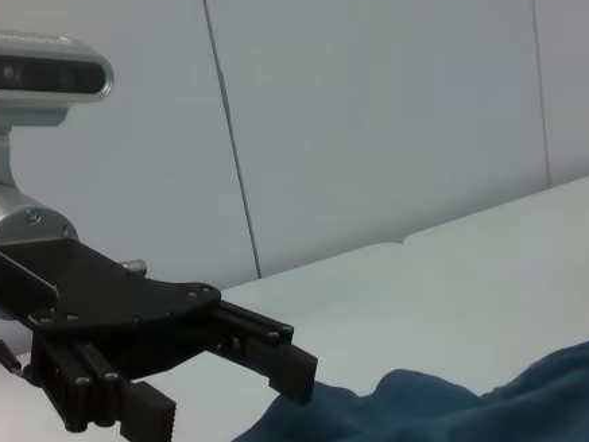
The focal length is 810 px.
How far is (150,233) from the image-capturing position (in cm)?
86.2

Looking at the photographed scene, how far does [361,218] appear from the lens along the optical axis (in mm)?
946

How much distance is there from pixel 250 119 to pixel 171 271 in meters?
0.18

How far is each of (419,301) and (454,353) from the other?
0.11m

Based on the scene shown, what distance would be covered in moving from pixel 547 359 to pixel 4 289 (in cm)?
39.3

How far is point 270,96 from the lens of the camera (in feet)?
2.85

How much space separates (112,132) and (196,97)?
0.09 metres

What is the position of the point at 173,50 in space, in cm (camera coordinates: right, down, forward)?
(-12.3, -17.3, 82.1)

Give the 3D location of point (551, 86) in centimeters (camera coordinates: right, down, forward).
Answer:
(30.9, -16.2, 99.4)

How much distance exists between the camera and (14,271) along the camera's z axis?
37.2 cm

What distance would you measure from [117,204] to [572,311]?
0.45 metres

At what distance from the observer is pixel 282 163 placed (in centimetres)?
89.5

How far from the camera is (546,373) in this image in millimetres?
587

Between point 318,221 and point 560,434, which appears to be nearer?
point 560,434

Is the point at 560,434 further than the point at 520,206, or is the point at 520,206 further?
the point at 520,206

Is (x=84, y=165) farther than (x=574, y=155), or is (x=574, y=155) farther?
(x=574, y=155)

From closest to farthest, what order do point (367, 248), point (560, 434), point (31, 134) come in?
point (560, 434) → point (31, 134) → point (367, 248)

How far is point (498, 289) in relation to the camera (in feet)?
2.49

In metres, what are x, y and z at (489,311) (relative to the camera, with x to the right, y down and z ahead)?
(0.168, 0.078, 0.715)

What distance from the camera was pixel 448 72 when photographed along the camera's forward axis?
939mm

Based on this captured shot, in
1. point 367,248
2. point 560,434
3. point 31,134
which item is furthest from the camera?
point 367,248

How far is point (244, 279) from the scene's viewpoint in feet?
2.99

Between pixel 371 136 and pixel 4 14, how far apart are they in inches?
16.03
